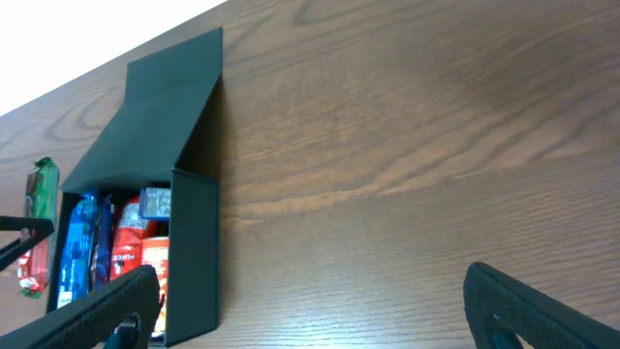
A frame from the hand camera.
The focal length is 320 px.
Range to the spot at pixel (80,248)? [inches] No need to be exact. Looking through the camera, the spot at pixel (80,248) is about 15 in away.
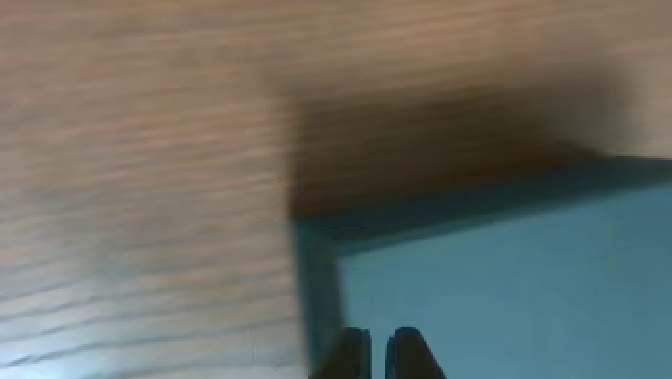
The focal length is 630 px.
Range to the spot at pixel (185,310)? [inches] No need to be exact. Looking through the camera, the spot at pixel (185,310) is about 12 in away.
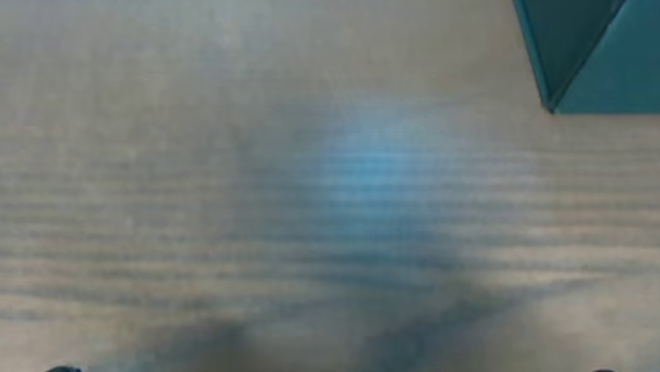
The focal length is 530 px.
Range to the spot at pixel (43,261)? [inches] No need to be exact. Looking through the camera, the spot at pixel (43,261) is about 7 in away.
